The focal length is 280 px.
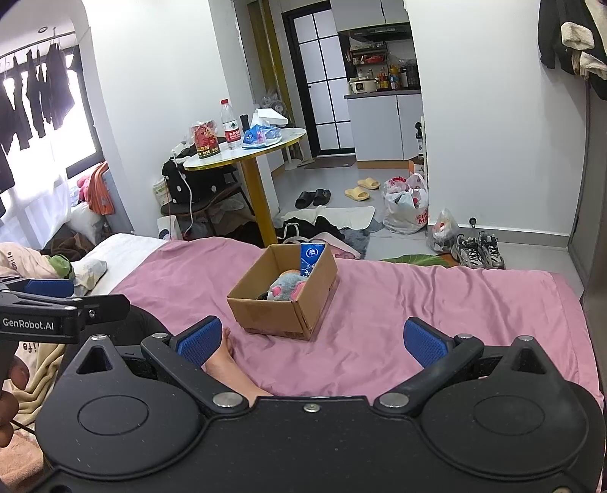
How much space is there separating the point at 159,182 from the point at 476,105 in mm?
1831

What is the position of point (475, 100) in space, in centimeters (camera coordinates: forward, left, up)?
(102.1, -76.8, 70.6)

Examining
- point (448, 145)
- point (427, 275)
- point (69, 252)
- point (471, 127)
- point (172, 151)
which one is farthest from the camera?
point (69, 252)

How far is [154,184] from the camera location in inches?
61.70

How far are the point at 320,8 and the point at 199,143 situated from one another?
257.0cm

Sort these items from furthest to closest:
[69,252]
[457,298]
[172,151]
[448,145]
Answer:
[69,252] → [172,151] → [448,145] → [457,298]

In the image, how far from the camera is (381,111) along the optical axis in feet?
7.539

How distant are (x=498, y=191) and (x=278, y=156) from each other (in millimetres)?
2409

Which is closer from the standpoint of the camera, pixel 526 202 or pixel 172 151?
pixel 526 202

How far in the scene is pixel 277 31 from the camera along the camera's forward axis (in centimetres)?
256.3

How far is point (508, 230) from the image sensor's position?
1264 millimetres

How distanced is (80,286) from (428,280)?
110.5 cm

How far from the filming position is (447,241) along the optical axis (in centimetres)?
130.9

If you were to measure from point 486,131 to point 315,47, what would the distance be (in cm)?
239.5

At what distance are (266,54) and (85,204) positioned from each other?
2536 millimetres

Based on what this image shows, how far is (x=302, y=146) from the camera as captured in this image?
3247 millimetres

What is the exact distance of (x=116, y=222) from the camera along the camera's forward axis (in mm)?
1966

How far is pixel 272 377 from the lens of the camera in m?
0.445

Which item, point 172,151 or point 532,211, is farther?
point 172,151

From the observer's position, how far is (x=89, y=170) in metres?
2.008

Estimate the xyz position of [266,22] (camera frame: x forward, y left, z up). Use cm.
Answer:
(246.5, 52.4, 266.3)

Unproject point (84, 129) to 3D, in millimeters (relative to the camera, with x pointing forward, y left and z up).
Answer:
(1984, 2310, 1236)
